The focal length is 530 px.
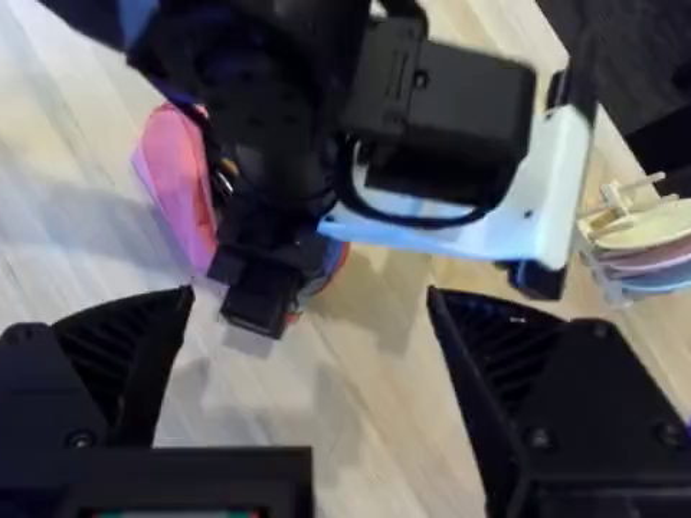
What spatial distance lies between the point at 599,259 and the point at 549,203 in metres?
0.40

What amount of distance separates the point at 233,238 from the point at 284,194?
0.05 meters

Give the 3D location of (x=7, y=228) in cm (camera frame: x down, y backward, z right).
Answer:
(-2.7, -44.0, -29.6)

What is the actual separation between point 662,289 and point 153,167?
19.61 inches

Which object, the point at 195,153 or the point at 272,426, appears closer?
the point at 195,153

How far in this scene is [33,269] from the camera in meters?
0.44

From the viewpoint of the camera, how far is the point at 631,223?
556 mm

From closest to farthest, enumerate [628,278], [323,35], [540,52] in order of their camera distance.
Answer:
[323,35] < [628,278] < [540,52]

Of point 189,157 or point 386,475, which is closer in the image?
point 189,157

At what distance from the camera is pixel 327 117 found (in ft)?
0.63

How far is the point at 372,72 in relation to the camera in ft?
0.67

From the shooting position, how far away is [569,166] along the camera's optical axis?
0.846 feet

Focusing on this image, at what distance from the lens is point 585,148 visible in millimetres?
266

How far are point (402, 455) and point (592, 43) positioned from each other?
386mm

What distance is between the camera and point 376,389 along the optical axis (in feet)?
1.70

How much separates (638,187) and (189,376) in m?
0.54

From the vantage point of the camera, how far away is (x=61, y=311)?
17.45 inches

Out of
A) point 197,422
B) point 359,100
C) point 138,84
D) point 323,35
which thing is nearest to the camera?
point 323,35

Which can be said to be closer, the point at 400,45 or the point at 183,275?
the point at 400,45

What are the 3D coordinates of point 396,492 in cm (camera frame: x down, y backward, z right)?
(22.1, -50.6, 4.7)

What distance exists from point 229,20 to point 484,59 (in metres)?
0.11

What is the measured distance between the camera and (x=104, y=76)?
19.16 inches

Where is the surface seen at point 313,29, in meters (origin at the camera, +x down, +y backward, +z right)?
(-0.068, -0.155, -0.010)
